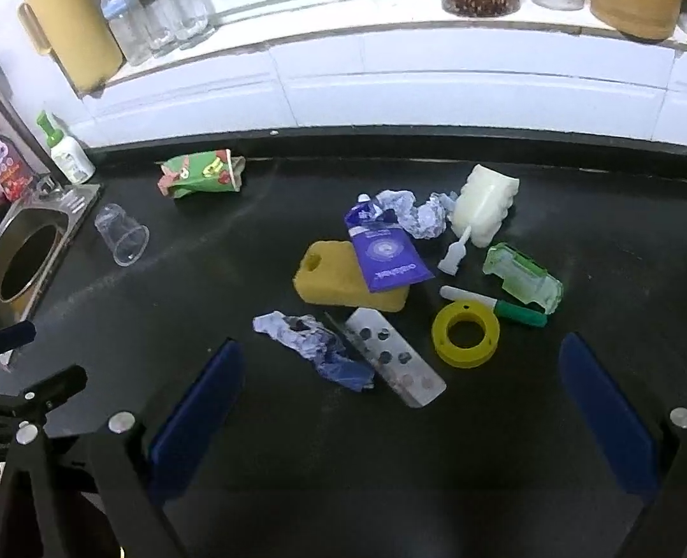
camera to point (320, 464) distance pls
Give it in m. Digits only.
0.310
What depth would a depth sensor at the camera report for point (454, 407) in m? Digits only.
0.305
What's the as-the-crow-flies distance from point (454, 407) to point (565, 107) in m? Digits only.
0.328
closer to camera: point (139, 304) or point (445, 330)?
point (445, 330)
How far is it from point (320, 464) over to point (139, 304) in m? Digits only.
0.311
